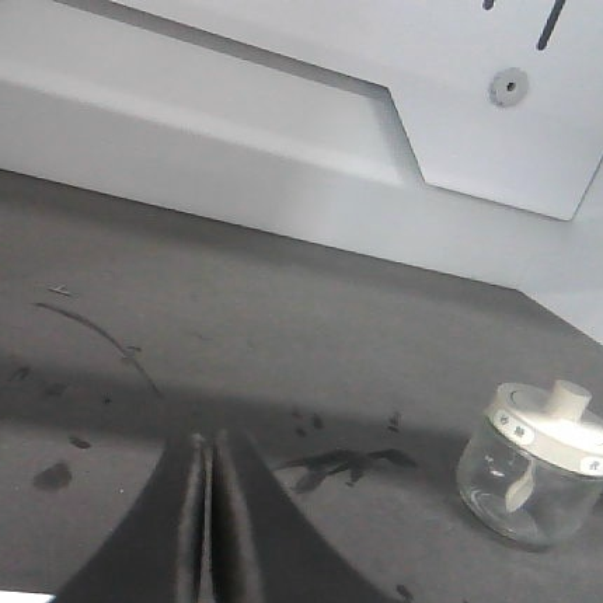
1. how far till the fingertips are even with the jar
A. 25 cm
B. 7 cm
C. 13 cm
A
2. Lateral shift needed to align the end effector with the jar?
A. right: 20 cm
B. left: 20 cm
A
